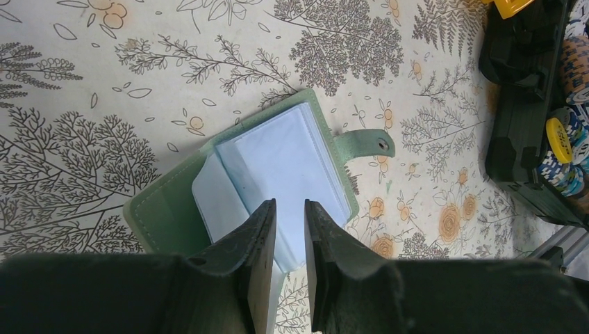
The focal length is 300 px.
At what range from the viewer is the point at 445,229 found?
1.025 feet

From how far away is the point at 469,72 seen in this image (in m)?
0.329

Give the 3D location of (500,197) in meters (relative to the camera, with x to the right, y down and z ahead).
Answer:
(0.262, 0.035, 0.379)

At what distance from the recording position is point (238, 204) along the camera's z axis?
0.175 metres

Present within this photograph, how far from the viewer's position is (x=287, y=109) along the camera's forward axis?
7.59 inches

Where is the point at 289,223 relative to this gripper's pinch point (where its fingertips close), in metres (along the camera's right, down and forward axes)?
(-0.002, 0.015, 0.042)

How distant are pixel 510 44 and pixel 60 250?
0.439 metres

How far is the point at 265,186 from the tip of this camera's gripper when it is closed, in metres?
0.037

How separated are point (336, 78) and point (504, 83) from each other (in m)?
0.232

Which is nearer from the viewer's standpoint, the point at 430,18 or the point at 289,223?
the point at 289,223

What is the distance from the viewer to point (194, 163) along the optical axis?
0.538 ft

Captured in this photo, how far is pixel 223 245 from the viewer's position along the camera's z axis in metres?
0.086

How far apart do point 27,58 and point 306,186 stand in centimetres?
15.5

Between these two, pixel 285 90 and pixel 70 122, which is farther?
pixel 285 90

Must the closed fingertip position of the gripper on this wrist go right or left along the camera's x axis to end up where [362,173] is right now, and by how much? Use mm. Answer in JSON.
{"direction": "right", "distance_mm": 56}

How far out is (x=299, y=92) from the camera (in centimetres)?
20.3

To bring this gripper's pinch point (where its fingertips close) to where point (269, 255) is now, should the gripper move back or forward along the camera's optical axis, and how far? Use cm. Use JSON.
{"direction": "back", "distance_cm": 3.7}

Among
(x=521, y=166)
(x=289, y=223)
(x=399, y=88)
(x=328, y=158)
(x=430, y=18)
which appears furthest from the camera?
(x=521, y=166)

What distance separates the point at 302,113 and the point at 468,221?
255mm

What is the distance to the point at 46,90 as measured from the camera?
0.133 m

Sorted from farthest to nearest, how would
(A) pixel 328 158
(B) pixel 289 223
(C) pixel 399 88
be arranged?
(C) pixel 399 88
(A) pixel 328 158
(B) pixel 289 223

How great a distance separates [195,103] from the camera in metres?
0.169

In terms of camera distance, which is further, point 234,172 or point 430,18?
point 430,18

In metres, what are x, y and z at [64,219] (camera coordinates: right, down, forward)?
(-0.108, 0.023, 0.138)

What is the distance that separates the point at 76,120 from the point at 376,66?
213 mm

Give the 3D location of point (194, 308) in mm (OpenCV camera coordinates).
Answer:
(-14, 19, 41)

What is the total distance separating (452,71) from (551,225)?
0.359 meters
